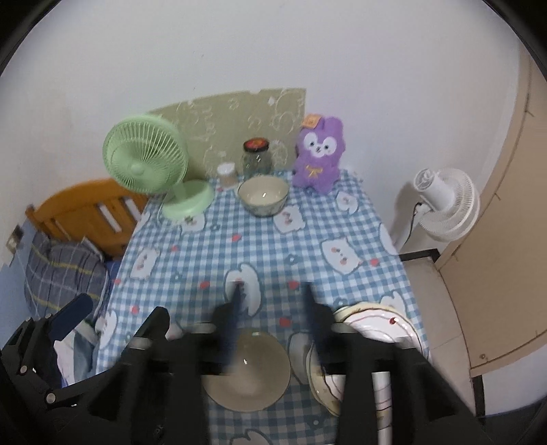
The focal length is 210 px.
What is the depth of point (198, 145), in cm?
57.7
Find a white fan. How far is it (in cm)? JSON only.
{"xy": [447, 214], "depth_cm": 54.7}
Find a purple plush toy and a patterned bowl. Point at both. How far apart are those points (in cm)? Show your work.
Purple plush toy: pixel (320, 145), depth ≈ 52.1 cm
Patterned bowl: pixel (263, 195), depth ≈ 55.0 cm
Gap in the image plane ≈ 20.4 cm
Depth gap = 55.0 - 52.1 = 2.9 cm
Distance = √(gap in the image plane² + depth gap²) = √(20.4² + 2.9²) = 20.6 cm
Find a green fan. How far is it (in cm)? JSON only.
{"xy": [145, 155], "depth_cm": 35.0}
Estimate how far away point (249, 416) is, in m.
0.252
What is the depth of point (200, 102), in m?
0.476
